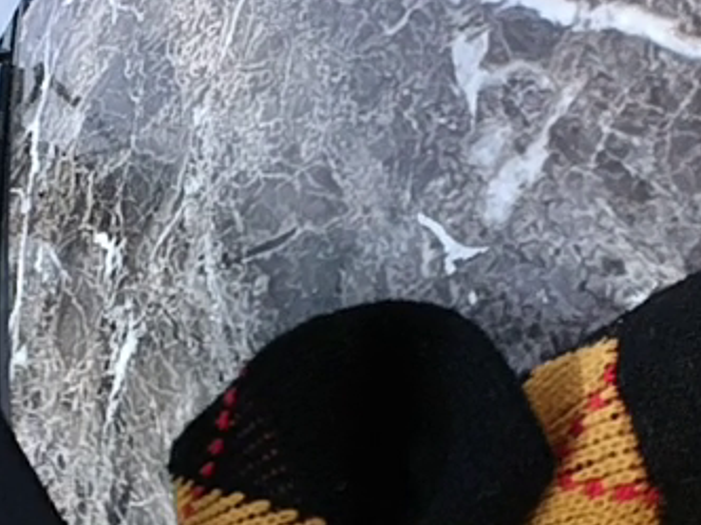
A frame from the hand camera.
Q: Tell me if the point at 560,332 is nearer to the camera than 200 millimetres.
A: yes
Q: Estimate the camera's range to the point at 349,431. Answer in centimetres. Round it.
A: ~9 centimetres
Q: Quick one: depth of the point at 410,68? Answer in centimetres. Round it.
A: ~14 centimetres
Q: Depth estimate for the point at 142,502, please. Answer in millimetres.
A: ~163 millimetres
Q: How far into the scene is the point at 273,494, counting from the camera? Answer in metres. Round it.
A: ~0.08 metres
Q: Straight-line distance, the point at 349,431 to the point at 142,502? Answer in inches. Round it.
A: ~4 inches
